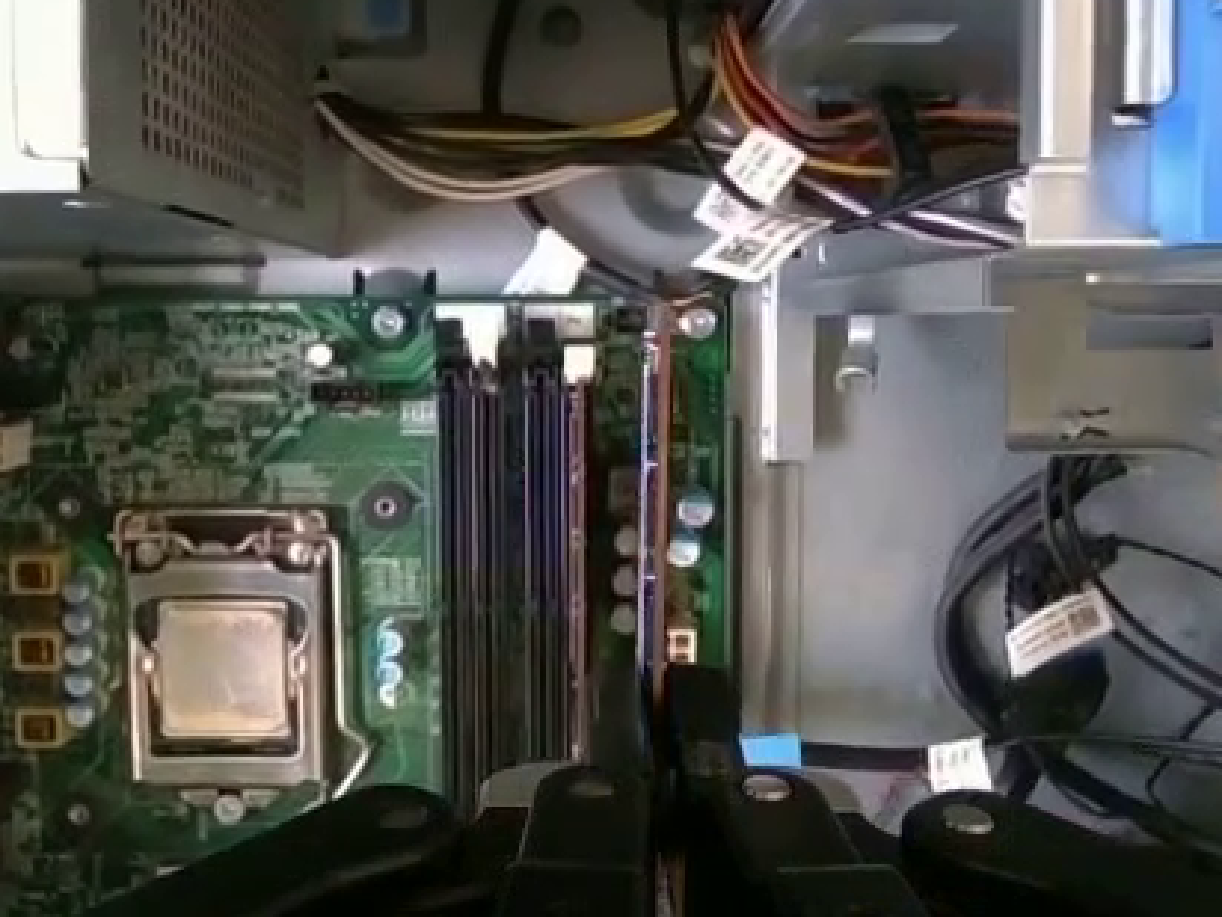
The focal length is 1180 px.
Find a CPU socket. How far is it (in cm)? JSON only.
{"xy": [238, 672], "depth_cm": 27.5}
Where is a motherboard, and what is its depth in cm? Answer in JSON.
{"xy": [111, 583], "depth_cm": 27.7}
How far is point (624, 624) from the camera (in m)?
0.268
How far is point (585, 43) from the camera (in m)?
0.281
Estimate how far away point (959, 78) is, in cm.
25.2
